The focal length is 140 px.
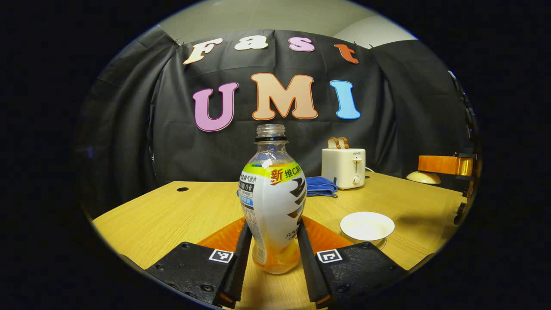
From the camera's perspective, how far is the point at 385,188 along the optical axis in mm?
404

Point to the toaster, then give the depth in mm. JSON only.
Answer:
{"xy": [343, 168], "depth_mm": 455}

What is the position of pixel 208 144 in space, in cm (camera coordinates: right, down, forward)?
(-35.8, -7.8, 67.7)

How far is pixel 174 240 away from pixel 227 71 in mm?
915

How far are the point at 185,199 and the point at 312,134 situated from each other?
0.713 meters

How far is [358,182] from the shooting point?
17.43 inches

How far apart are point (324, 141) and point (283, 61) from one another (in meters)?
0.651

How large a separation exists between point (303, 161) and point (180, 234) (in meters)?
0.696

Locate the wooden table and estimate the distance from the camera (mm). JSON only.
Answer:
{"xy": [172, 211], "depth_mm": 283}

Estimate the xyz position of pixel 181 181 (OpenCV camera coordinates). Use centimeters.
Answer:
(-52.0, 15.5, 62.3)

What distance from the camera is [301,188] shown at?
103 millimetres

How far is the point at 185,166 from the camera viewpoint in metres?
0.657

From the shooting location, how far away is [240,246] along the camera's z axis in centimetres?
7.9

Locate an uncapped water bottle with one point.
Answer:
(273, 202)

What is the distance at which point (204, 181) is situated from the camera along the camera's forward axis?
0.686 m

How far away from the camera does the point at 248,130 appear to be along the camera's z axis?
701 millimetres

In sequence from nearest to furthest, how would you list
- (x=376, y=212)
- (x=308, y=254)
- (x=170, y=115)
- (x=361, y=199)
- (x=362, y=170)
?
(x=308, y=254) < (x=376, y=212) < (x=361, y=199) < (x=362, y=170) < (x=170, y=115)

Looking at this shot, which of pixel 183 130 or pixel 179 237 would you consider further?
pixel 183 130

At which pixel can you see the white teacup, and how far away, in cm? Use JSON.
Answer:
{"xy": [366, 226], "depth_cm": 14.8}

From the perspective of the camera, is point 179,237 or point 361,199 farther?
point 361,199

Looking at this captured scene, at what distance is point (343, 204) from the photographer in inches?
13.16
